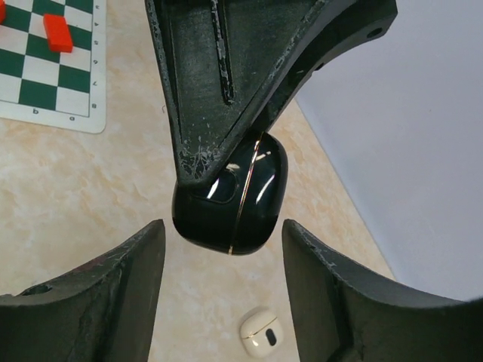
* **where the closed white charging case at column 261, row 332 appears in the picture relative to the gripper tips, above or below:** below
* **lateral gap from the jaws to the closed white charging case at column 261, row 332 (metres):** right 0.04
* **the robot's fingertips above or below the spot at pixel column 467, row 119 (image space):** below
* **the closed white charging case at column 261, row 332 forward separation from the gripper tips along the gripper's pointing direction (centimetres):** 3
